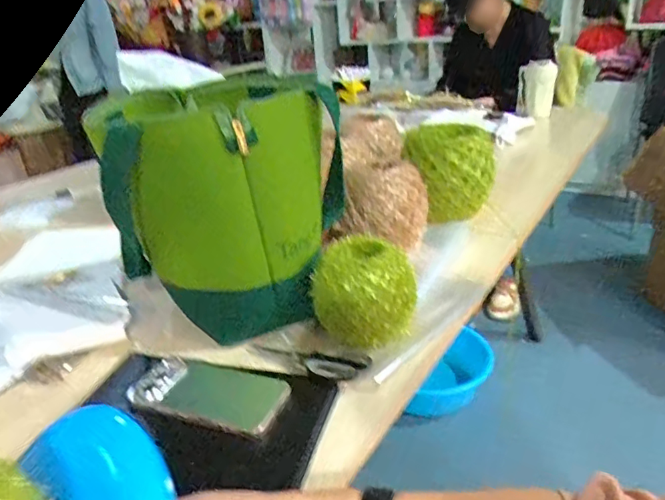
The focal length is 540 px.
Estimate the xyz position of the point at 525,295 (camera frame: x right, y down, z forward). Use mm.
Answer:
(697, 163, 1939)

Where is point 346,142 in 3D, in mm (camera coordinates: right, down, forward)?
(27, -209, 1049)

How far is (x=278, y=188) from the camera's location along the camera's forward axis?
0.649m

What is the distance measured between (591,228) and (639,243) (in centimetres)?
23.6

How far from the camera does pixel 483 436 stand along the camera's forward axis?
159.1 cm

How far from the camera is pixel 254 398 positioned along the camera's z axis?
550 millimetres

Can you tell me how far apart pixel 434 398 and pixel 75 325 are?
44.78 inches

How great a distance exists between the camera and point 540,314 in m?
1.882

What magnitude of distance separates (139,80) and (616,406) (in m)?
1.618

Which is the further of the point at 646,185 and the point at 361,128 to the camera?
the point at 646,185

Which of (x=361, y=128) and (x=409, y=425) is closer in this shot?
(x=361, y=128)

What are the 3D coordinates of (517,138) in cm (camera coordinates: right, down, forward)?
(49.0, -29.4, 142.2)

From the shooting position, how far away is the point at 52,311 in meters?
0.712

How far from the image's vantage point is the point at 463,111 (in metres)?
1.752

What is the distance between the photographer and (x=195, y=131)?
58.7 cm

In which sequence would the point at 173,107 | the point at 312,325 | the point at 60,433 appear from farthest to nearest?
the point at 173,107, the point at 312,325, the point at 60,433

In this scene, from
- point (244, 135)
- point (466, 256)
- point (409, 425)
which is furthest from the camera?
point (409, 425)

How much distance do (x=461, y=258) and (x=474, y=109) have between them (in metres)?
1.012

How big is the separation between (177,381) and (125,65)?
2.531 feet

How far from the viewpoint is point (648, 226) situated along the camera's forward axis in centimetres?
240.2

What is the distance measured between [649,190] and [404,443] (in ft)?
4.111

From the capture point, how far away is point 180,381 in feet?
1.838
